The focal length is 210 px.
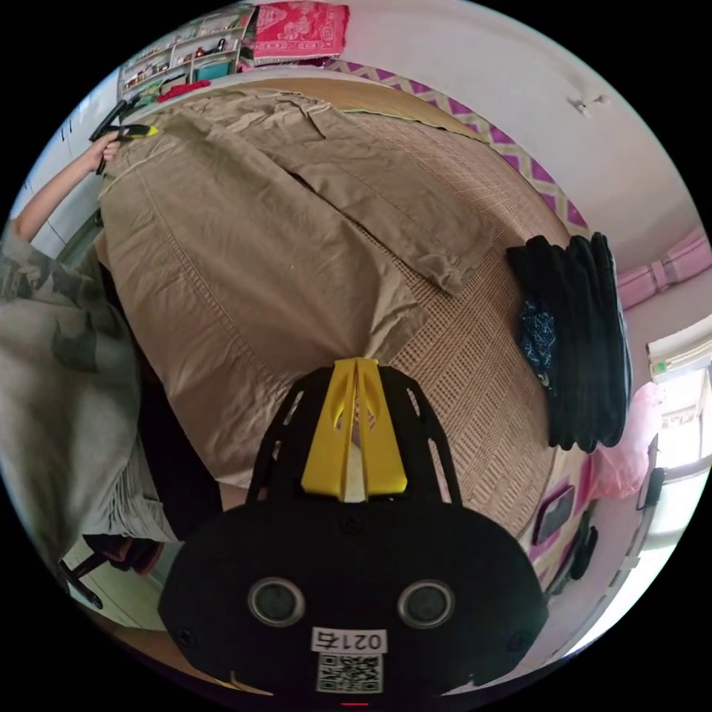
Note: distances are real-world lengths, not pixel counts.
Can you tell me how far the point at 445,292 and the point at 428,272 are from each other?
0.176ft

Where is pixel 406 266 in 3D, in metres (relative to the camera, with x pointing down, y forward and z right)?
(-0.186, 0.375, 0.091)

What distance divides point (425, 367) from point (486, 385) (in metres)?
0.156

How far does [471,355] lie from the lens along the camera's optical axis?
38.5 centimetres

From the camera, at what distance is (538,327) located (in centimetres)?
39.2

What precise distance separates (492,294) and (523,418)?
0.313 metres

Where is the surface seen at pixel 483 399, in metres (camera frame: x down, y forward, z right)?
(0.071, 0.377, 0.251)

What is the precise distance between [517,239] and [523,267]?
260 millimetres

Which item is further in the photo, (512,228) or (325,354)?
(512,228)

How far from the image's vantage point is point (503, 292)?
0.460 meters

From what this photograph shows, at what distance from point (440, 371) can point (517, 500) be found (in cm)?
40.8

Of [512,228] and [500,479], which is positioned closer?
[500,479]

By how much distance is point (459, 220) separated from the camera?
0.461 meters

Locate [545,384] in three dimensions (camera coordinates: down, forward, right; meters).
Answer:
(0.056, 0.442, 0.513)

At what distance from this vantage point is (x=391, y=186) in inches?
16.26

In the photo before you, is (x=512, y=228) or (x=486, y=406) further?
(x=512, y=228)

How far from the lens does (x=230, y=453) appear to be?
25.0cm

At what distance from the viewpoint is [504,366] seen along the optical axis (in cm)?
41.1

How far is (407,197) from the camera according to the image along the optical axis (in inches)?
16.49

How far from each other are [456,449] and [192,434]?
431mm

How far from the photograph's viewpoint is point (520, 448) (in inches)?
15.36
